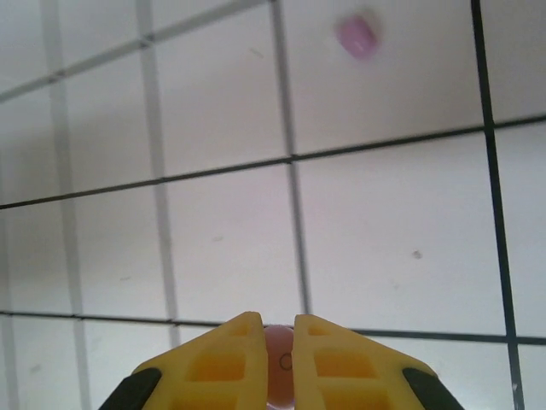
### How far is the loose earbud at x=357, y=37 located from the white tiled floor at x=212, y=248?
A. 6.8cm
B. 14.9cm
B.

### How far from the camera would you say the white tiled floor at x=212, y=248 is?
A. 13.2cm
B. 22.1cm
B.

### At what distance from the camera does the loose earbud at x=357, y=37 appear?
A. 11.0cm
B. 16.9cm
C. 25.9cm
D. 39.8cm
B.

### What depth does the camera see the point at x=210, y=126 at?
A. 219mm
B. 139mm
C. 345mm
A.

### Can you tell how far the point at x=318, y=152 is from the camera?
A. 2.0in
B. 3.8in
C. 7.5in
C.

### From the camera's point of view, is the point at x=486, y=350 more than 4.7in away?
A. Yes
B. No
A.

